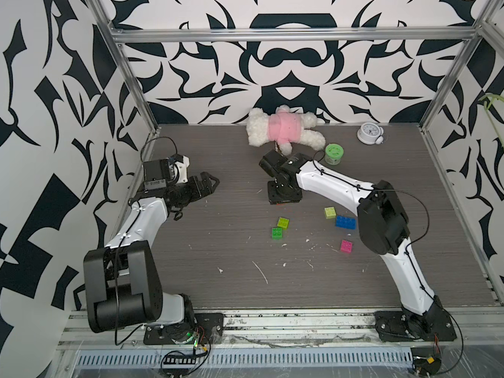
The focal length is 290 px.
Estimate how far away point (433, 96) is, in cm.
116.3
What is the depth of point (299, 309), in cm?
79.6
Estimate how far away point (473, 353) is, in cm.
71.9
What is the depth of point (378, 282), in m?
0.837
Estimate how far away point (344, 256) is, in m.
0.879
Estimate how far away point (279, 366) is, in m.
0.704
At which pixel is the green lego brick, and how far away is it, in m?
(277, 231), 0.909 m
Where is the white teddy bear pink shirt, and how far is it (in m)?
(284, 127), 1.099 m
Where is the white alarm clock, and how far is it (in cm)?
(370, 132), 116.3 cm
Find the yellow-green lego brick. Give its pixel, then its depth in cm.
(330, 212), 95.6 cm
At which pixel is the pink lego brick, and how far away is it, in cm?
(347, 246), 88.0 cm
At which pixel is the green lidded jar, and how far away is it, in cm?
(334, 152), 107.7 cm
